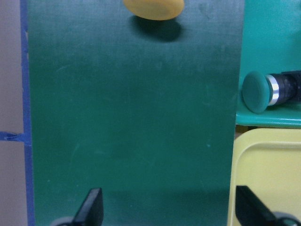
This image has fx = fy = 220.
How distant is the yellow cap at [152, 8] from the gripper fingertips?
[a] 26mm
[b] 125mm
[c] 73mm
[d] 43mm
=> [b] 125mm
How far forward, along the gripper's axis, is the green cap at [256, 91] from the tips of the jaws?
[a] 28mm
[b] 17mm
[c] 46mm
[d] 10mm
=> [c] 46mm
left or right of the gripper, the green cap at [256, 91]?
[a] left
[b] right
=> [b] right
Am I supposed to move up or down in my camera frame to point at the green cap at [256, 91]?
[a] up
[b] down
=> [a] up
